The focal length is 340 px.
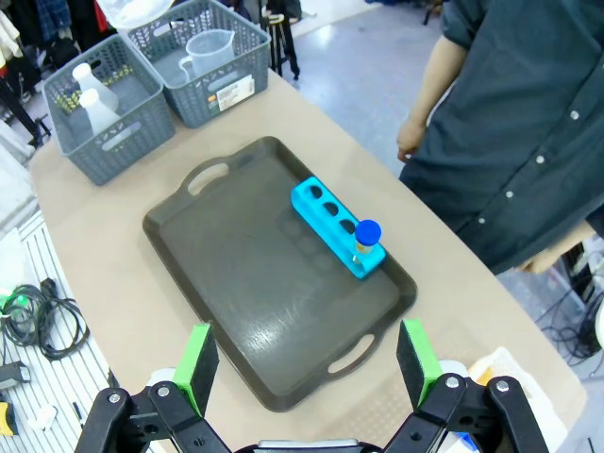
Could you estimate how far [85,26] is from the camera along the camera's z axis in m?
1.16

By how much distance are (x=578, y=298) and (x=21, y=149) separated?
10.550 feet

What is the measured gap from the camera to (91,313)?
50.2 centimetres

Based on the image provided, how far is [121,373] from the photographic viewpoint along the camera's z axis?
18.32 inches

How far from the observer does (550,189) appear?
46.5 centimetres

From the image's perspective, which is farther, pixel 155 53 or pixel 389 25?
pixel 389 25

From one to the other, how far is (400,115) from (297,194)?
5.154 ft

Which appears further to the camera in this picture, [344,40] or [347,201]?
[344,40]

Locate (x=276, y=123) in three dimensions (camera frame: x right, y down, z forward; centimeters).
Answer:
(-5.3, -22.0, 65.8)

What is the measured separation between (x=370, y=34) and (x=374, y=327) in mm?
2354

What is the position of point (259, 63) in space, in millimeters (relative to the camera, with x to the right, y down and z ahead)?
(-86, -335, 617)

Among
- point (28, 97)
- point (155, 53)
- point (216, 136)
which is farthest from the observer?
point (28, 97)

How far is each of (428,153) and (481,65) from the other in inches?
8.74

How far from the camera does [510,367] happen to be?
40.4 cm

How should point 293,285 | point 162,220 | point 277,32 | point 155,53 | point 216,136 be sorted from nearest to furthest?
point 293,285 < point 162,220 < point 216,136 < point 155,53 < point 277,32

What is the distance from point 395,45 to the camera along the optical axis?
213.5cm

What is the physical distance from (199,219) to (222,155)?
0.14 m

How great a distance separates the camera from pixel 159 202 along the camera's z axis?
1.926 feet

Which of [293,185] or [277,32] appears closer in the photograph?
[293,185]

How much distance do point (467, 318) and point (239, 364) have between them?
0.36m

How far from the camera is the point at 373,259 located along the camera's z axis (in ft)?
1.59

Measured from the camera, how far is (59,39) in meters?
1.15

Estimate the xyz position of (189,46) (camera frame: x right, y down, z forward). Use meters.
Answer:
(-0.231, -0.380, 0.600)
